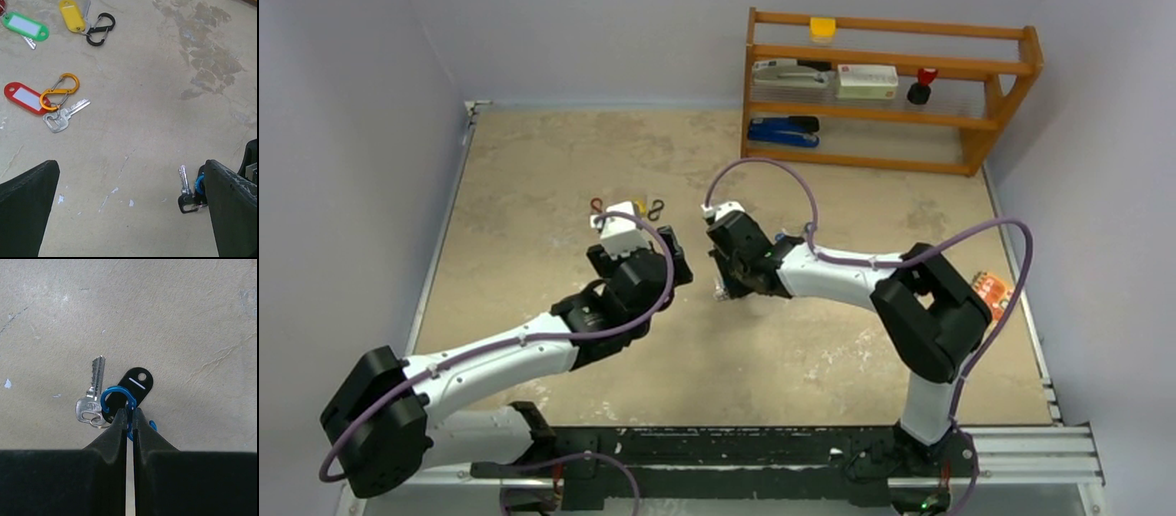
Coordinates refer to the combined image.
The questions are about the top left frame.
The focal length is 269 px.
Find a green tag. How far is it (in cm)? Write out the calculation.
Position in the image: (23, 26)
Opposite edges: (2, 16), (47, 36)
Apparent size = √((47 - 2)² + (36 - 16)²) = 49 px
True size ≈ 5.1 cm
Depth = focal length · true size / apparent size = 269 · 5.1 / 49 = 28.0 cm
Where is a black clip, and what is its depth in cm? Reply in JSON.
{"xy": [101, 29], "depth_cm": 32.5}
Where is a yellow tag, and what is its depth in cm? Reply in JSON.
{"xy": [71, 15], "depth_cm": 31.8}
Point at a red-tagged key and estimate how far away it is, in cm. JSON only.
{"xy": [23, 95], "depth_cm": 27.4}
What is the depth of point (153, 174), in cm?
29.7
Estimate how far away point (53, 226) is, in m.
0.251
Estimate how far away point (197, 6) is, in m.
0.393
